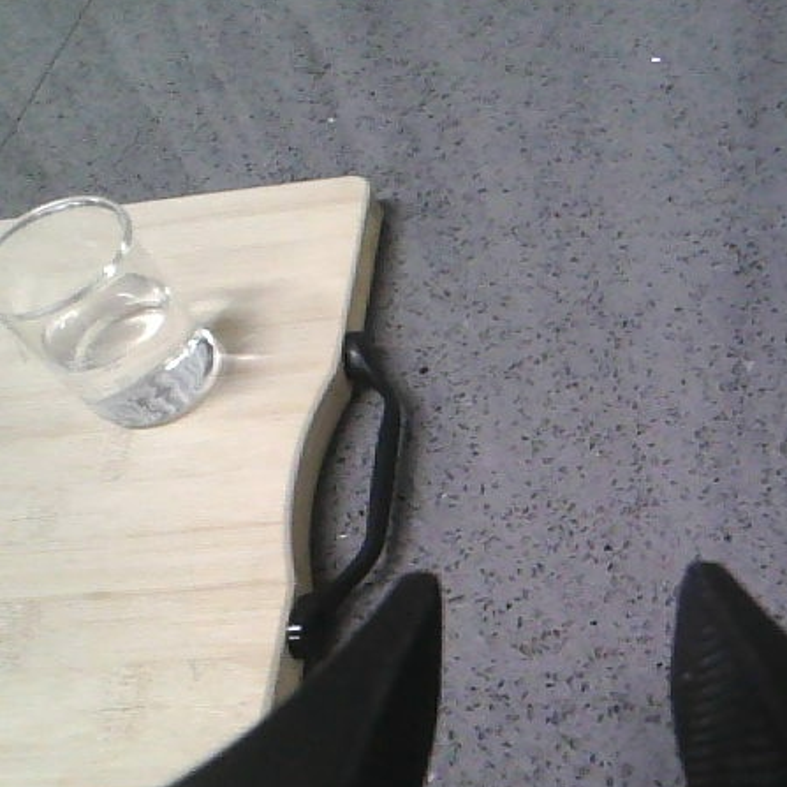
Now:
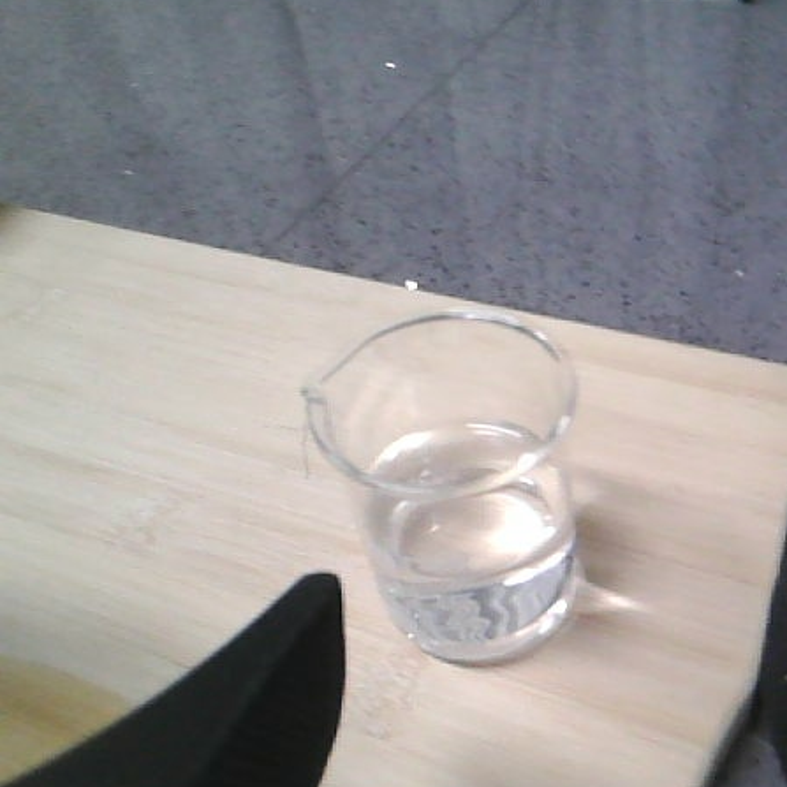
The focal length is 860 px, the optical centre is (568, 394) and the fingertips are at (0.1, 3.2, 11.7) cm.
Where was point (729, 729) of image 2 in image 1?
[322, 398]
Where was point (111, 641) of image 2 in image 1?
out of view
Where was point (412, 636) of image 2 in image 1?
[120, 422]
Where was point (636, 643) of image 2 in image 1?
[262, 375]
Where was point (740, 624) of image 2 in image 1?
[325, 342]
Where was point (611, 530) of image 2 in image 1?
[240, 319]
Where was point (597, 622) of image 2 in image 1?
[237, 374]
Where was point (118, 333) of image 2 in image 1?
out of view
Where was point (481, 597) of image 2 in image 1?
[153, 382]
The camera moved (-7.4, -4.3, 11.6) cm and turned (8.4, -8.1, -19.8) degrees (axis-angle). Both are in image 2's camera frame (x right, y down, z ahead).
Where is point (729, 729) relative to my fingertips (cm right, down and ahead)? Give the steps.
Same point in image 1: (322, 398)
Lens distortion: small
With the camera's turn undone = (322, 398) rotated by (-8.4, 8.1, 19.8) degrees = (438, 459)
Parallax in x = 438 - 729 = -291 px
Pixels from centre = 438 - 568 = -130 px
Depth = (focal length * move right - pixels from centre * move ahead) / parallax = (860 * (-7.4) - (-130) * 11.6) / (-291) = (-6364 - (-1508)) / (-291) = -4856 / (-291) = 16.7 cm
Right of the camera = (x - centre x) * depth / focal length = (729 - 568) * 16.7 / 860 = 3.1 cm
Down from the camera = (y - centre y) * depth / focal length = (729 - 394) * 16.7 / 860 = 6.5 cm
Offset = (right, down, depth) - fingertips = (3.1, 6.5, 16.7) - (0.1, 3.2, 11.7) = (3.0, 3.3, 5.0) cm
If I closed now, would that point be between the fingertips? no
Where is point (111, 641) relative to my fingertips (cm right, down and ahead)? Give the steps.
Same point in image 1: out of view, so can't triangulate
Depth by eye: about 18.5 cm
Right of the camera = (x - centre x) * depth / focal length = (111 - 568) * 18.5 / 860 = -9.8 cm
Down from the camera = (y - centre y) * depth / focal length = (641 - 394) * 18.5 / 860 = 5.3 cm
Offset = (right, down, depth) - fingertips = (-9.8, 5.3, 18.5) - (0.1, 3.2, 11.7) = (-9.9, 2.1, 6.8) cm
If I closed now, would that point be between the fingertips? no
